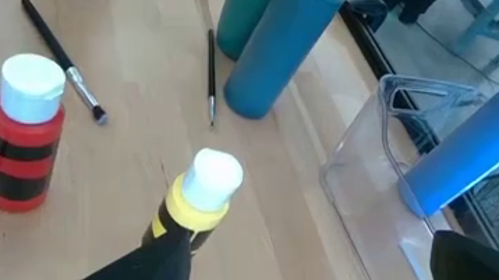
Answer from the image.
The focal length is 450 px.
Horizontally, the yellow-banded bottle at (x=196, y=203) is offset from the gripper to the left.
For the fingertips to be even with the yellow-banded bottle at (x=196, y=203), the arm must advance 4.7 in.
